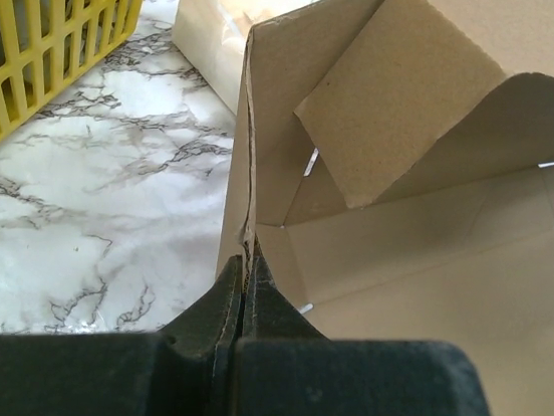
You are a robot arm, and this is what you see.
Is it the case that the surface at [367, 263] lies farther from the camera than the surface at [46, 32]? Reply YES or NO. YES
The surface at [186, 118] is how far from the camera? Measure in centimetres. 29.4
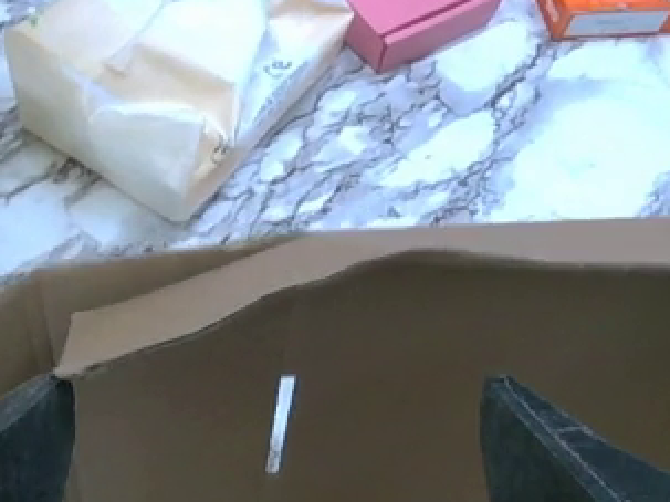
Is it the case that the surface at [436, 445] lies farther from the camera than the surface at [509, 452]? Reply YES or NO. YES
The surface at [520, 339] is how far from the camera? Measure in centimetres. 23.8
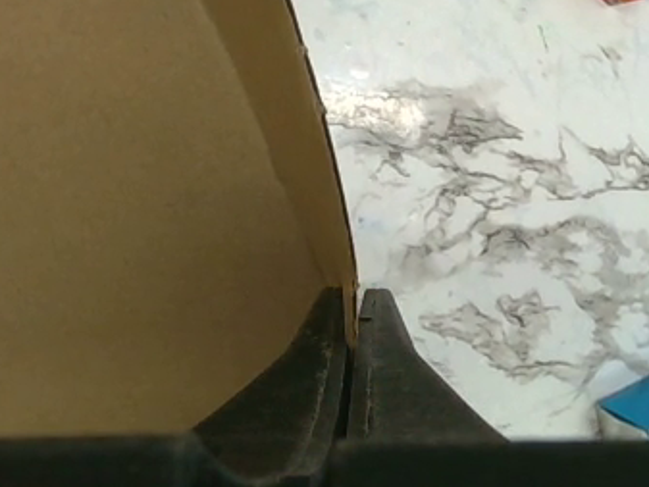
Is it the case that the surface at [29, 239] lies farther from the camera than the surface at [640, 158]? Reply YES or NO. NO
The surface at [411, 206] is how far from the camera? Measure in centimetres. 34.0
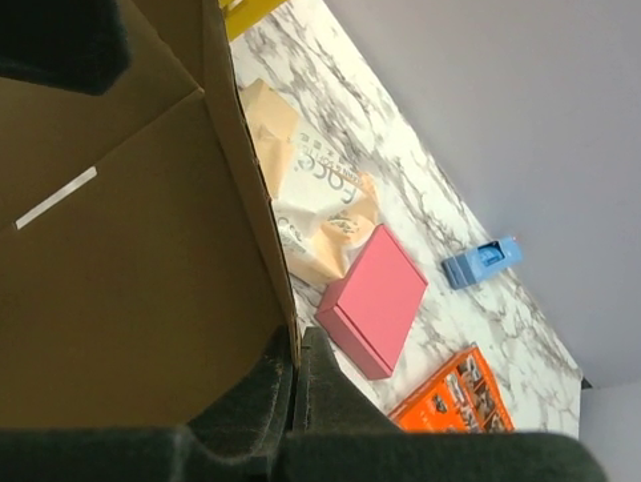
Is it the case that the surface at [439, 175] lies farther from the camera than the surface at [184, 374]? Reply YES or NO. YES
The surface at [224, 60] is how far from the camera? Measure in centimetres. 14.0
